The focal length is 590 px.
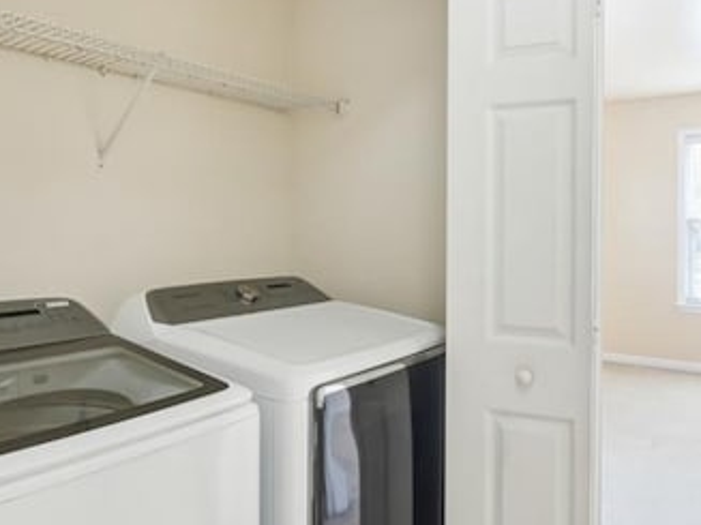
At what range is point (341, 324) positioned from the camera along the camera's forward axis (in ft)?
5.84

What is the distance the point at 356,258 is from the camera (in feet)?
7.35

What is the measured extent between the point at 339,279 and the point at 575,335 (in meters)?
1.02

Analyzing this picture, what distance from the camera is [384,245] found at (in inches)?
85.0

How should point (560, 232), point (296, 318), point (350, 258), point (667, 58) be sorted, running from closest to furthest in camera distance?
point (560, 232), point (296, 318), point (350, 258), point (667, 58)

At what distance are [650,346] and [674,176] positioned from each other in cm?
160

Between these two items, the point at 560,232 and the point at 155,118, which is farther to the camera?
the point at 155,118

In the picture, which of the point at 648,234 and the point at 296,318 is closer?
the point at 296,318

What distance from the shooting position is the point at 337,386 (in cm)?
141

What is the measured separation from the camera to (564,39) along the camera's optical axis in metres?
1.45

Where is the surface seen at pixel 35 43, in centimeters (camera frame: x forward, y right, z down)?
(166, -82, -58)

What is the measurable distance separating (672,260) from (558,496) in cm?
438

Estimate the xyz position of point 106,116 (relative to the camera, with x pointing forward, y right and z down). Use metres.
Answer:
(1.87, -0.72, -0.44)

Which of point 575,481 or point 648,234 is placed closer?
point 575,481

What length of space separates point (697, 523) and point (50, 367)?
8.54 ft

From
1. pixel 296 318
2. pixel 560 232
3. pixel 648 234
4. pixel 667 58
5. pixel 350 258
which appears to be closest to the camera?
pixel 560 232

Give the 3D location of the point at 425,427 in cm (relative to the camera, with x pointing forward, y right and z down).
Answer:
(171, 22, 47)

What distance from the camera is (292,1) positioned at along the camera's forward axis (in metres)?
2.38

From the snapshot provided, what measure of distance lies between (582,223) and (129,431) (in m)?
1.10

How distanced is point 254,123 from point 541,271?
1.27m

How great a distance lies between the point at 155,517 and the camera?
3.61ft

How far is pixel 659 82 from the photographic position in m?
4.58

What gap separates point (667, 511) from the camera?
2.62 metres
